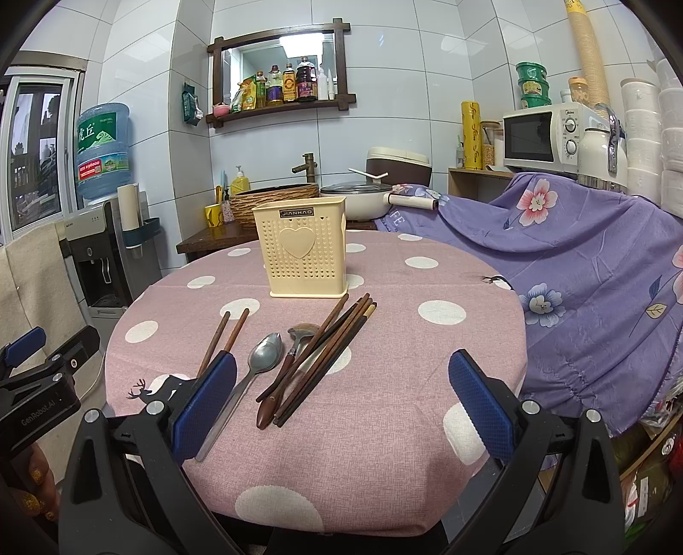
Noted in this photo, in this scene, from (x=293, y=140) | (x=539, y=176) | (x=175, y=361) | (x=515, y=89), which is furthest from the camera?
(x=293, y=140)

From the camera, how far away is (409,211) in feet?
2.956

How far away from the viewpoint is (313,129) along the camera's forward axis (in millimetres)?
1193

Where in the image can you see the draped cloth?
(598, 265)

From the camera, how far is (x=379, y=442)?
18.6cm

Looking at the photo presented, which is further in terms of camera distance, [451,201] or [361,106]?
[361,106]

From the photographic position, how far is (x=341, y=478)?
0.156 metres

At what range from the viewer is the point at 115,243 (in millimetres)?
700

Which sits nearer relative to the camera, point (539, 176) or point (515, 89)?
point (539, 176)

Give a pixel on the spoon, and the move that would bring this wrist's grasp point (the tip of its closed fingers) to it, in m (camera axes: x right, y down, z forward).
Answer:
[265,357], offset (-0.087, 0.056, 0.151)

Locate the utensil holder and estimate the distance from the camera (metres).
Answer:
[301, 256], 0.410 metres

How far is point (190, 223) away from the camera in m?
1.030

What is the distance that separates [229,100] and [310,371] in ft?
4.854

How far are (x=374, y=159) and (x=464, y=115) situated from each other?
550 mm

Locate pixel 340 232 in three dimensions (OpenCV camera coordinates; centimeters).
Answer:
(-0.1, -6.4, 39.0)

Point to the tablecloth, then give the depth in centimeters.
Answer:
(384, 448), 17.8 centimeters

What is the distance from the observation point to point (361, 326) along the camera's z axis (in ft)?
1.140

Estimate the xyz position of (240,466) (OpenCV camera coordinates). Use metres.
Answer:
(-0.083, 0.158, 0.162)

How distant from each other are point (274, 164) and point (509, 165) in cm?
113.6

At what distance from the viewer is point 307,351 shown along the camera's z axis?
0.287 m

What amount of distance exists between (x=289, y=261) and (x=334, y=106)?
111.5 cm
